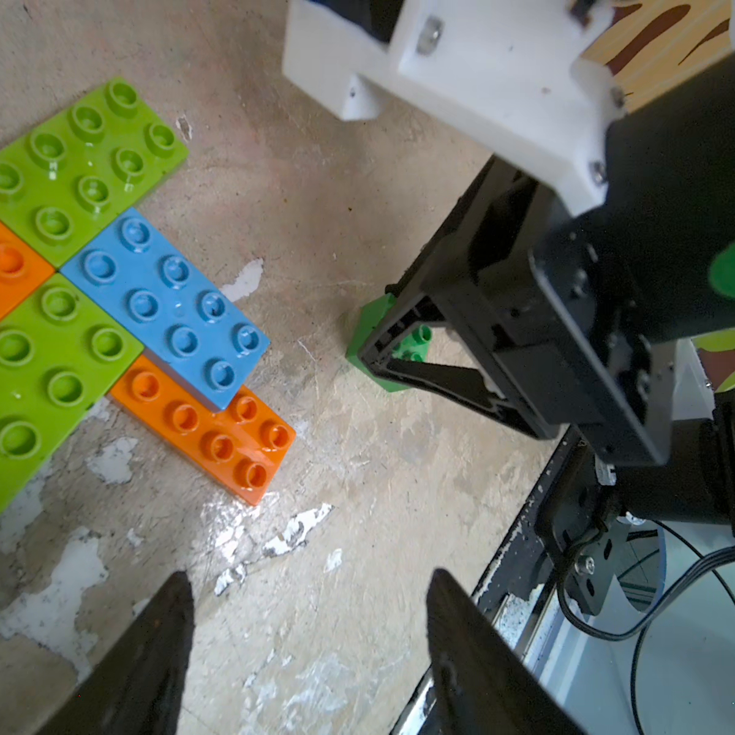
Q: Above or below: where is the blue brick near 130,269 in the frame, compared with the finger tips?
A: In the frame, the blue brick near 130,269 is above the finger tips.
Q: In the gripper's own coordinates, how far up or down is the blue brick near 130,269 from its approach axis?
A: Shift 5 centimeters up.
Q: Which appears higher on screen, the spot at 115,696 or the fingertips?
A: In the camera image, the fingertips appear higher than the spot at 115,696.
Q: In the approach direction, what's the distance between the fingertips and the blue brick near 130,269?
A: Looks like 7 centimeters.
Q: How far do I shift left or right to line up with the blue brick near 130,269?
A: Close to 6 centimeters left.
